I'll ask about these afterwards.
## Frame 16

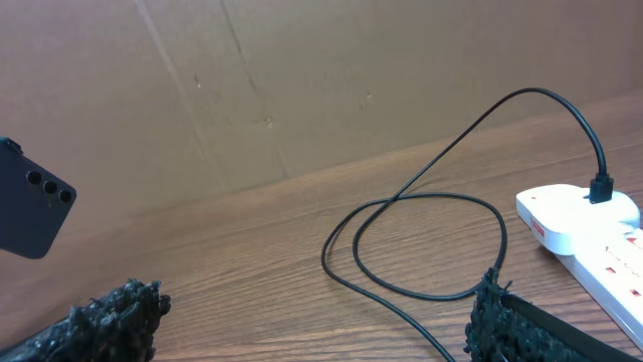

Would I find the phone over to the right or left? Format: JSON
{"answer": "left"}
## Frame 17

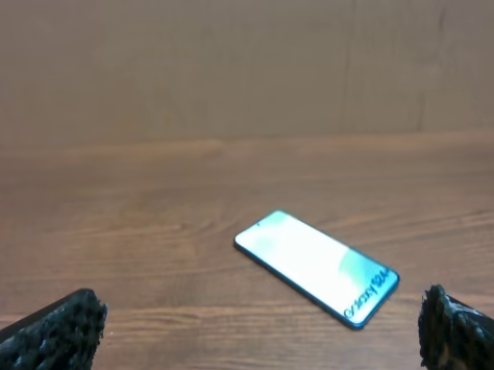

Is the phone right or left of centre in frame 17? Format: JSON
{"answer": "right"}
